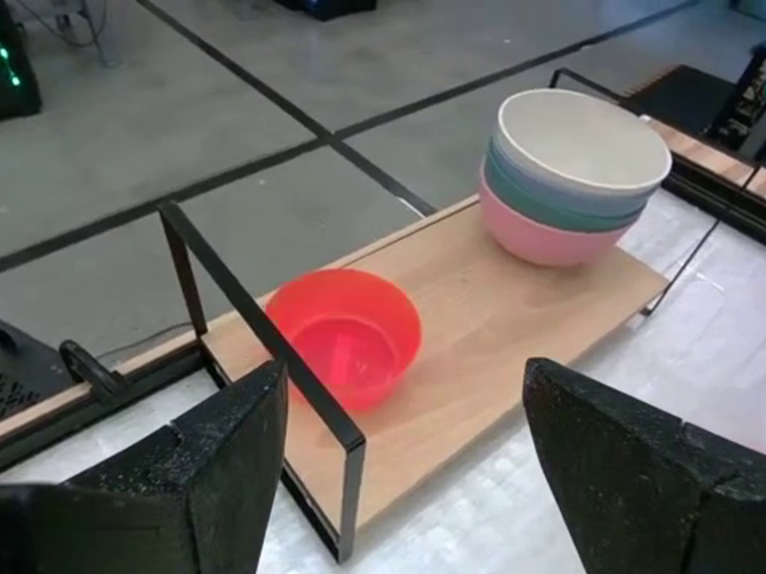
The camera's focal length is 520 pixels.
The distance from the fingertips to the green bowl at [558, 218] is 365 mm.
From where the picture was taken, the wood plank at [509, 310] is about 468 mm away.
Relative to the end effector, the wood plank at [509, 310] falls on the right.
